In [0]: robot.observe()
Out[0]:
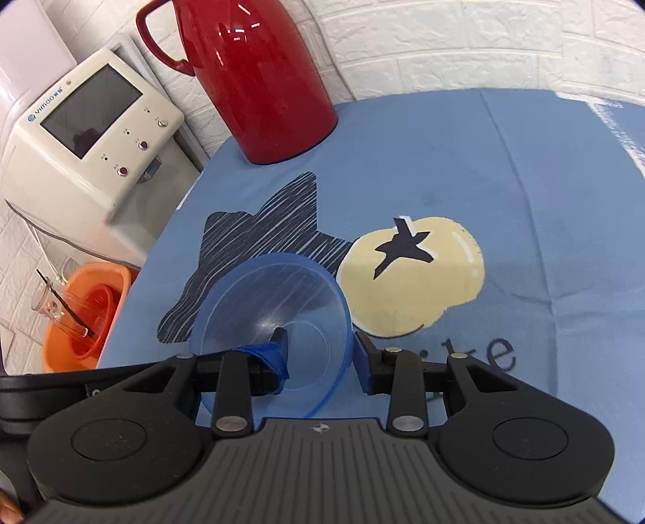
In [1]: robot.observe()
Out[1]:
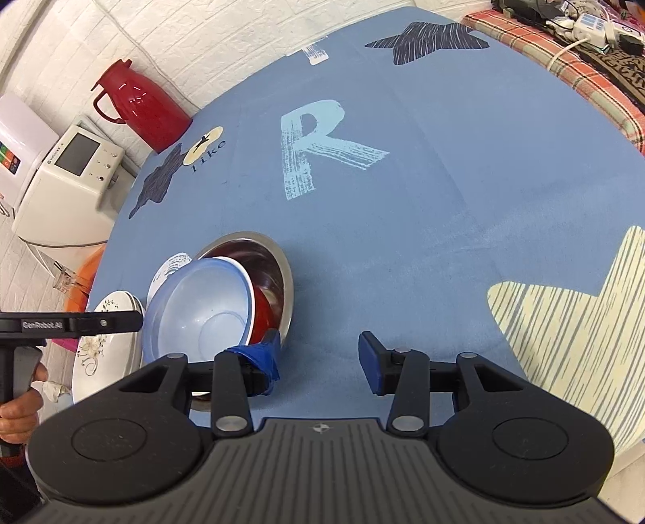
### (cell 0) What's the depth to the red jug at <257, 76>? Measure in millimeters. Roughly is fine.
280

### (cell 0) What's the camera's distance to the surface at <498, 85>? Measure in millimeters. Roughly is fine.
303

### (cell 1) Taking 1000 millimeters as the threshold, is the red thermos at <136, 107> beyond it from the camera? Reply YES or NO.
NO

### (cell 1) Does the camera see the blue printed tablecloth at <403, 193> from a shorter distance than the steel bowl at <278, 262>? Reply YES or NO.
NO

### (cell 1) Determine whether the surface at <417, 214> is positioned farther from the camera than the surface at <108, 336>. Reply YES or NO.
NO

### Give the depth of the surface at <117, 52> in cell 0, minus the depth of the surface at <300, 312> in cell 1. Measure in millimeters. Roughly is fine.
91

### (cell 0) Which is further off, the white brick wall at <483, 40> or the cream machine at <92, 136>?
cream machine

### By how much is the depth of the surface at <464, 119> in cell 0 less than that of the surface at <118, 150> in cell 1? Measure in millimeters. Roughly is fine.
454

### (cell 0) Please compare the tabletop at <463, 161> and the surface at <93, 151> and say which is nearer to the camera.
tabletop at <463, 161>

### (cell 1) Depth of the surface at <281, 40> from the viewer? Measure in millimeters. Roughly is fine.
617

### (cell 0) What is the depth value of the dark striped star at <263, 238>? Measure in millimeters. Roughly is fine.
280

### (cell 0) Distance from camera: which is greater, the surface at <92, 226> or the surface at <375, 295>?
surface at <92, 226>

